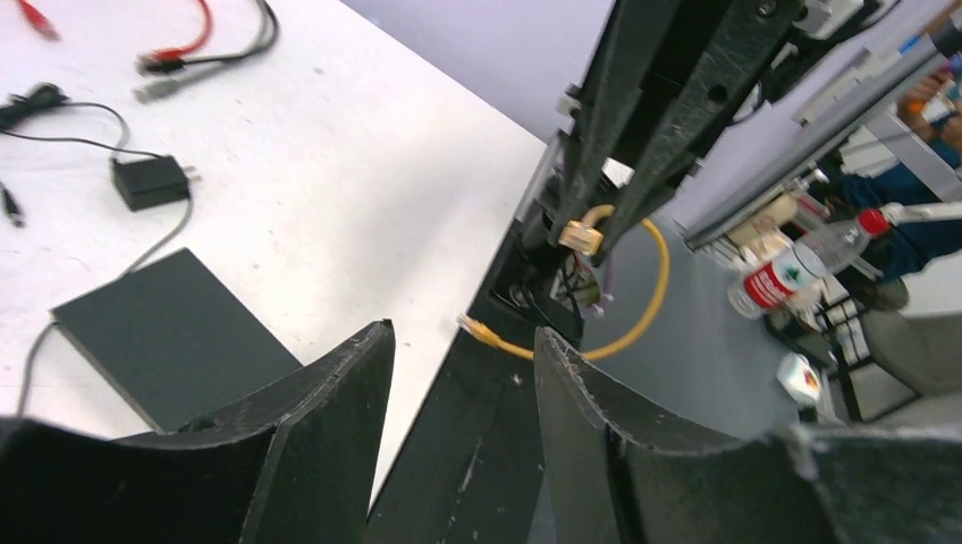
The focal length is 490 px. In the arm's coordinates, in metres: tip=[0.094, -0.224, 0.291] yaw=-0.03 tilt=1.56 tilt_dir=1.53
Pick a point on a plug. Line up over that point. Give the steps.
Plug: at (151, 181)
Spot straight below the gripper: (283, 519)
Gap right in the picture ~ -0.175 m
Gap up in the picture ~ 0.241 m
Picture right, in the arm's axes = (cos(yaw), sin(yaw)) = (cos(-0.03), sin(-0.03)) = (1.000, -0.030)
Picture up, in the arm's axes = (-sin(yaw), cos(yaw)) = (0.030, 1.000)
Move = gap right * picture right + gap up * picture up = -0.175 * (1.000, -0.030) + 0.241 * (0.030, 1.000) = (-0.168, 0.246) m
New position = tip + move = (0.094, -0.224) + (-0.168, 0.246) = (-0.074, 0.022) m
Distance to move = sqrt((-0.168)**2 + 0.246**2) = 0.298 m
Lined up already (within 0.02 m)? 0.298 >= 0.02, so no
